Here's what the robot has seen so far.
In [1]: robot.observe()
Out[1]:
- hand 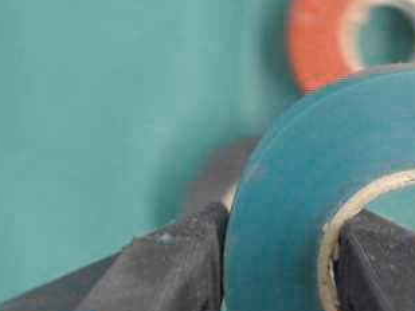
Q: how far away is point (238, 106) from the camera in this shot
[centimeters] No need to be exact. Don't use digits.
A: Thirty-three centimetres.
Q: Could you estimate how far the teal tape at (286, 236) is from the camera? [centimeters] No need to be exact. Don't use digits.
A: Thirteen centimetres.
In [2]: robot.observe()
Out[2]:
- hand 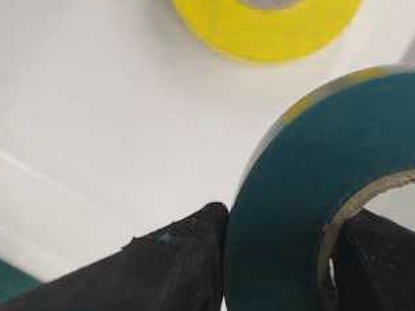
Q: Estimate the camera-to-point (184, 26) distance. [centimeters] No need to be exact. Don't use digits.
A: Thirty-three centimetres.
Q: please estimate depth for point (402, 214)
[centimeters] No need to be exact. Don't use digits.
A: Thirty-one centimetres.
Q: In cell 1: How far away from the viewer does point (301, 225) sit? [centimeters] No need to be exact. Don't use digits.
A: Thirteen centimetres.
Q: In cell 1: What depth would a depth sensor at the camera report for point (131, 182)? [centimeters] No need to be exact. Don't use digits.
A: Thirty-three centimetres.
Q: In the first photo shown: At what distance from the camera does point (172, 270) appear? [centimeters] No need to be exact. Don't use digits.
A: Eleven centimetres.
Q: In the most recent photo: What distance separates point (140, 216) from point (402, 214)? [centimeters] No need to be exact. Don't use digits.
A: Ten centimetres.
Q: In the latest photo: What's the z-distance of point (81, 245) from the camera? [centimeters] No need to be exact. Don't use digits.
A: Thirty centimetres.
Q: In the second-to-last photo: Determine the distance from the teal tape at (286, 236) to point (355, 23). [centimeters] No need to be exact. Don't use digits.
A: Twenty centimetres.
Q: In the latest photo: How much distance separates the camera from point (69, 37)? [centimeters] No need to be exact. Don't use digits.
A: Thirty-two centimetres.
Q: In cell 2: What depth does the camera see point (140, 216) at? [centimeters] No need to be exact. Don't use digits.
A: Thirty-three centimetres.
